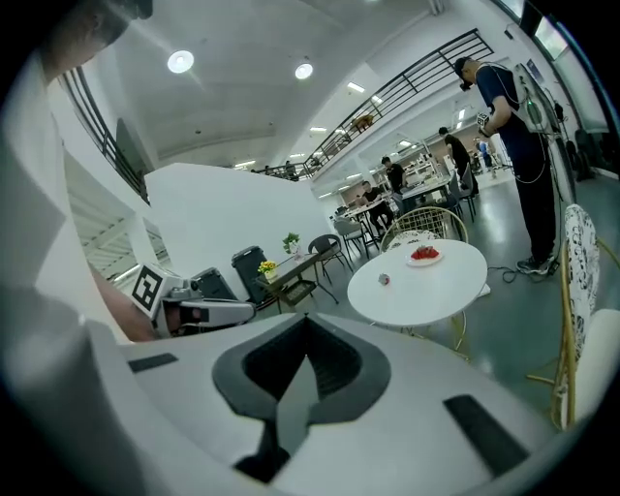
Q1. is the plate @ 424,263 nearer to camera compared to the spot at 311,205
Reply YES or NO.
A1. YES

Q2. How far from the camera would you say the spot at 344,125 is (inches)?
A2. 171.4in

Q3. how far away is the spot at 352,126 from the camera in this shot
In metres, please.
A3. 4.109m

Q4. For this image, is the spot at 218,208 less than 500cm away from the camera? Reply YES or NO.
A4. YES

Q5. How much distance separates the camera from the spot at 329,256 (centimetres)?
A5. 242.5cm

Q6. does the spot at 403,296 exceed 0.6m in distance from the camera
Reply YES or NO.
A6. NO

